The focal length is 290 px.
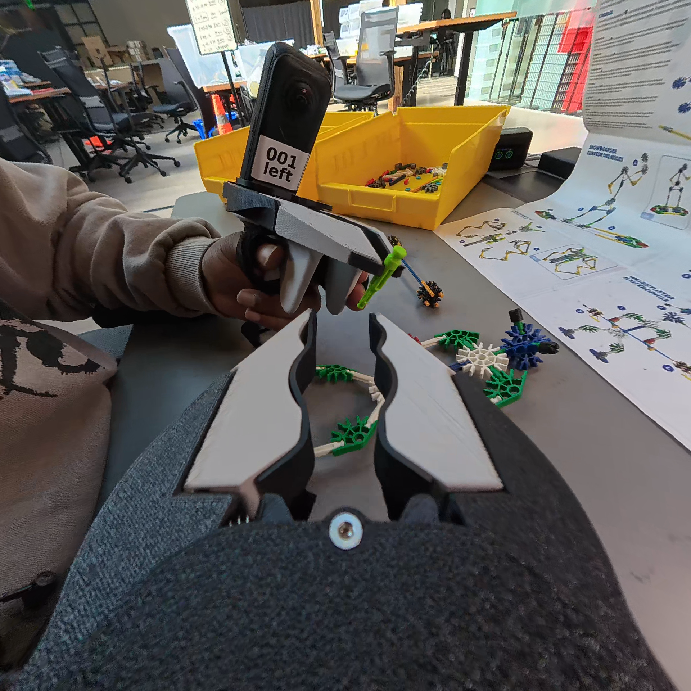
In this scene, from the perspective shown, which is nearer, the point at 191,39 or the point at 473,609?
the point at 473,609

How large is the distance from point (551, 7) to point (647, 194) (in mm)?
5545

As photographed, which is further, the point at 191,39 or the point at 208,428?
the point at 191,39

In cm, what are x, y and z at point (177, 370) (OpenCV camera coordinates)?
(-16.0, 2.4, 27.6)

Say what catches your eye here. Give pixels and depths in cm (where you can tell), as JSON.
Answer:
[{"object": "instruction sheet", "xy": [597, 262], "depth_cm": 32.9}, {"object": "white snowflake connector", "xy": [482, 361], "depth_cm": 22.8}, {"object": "blue connector", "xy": [521, 345], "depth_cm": 22.8}, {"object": "short green rod", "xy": [379, 281], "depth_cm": 13.0}, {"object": "grey table", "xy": [560, 466]}, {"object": "yellow bin", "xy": [411, 186]}]

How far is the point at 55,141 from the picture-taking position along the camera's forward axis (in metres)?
4.092

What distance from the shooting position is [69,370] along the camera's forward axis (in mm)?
225

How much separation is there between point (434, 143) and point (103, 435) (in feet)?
2.288

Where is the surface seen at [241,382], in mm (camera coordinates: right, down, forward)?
(-33, 12, 91)

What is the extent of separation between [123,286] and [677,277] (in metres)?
0.557

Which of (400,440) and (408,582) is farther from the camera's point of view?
(400,440)

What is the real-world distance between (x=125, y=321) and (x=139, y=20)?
25.888 feet

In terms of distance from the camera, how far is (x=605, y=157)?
0.377m

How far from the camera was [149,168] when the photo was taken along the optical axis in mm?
3675

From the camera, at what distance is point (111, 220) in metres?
0.277

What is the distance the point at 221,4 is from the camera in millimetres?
1544

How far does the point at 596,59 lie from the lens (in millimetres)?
343

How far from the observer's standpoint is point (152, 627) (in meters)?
0.041
